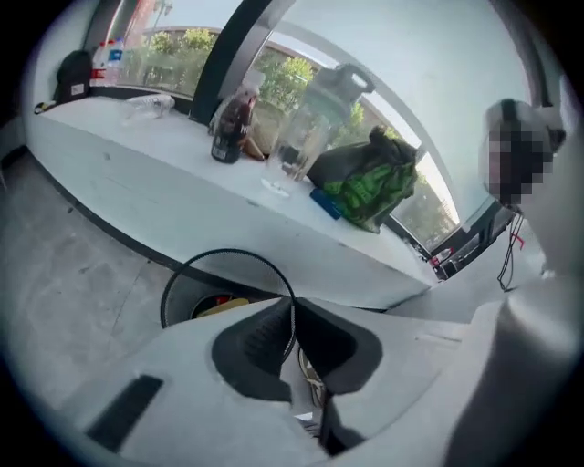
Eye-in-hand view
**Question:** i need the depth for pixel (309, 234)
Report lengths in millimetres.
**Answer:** Approximately 255 mm.

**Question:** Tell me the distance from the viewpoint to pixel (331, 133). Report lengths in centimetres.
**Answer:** Approximately 18.9 cm.

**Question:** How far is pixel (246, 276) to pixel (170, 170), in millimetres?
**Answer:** Approximately 311 mm.

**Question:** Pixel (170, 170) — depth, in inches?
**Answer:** Approximately 6.4 in.

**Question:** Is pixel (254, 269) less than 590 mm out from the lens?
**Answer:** Yes.

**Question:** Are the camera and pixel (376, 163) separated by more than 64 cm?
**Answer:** No.

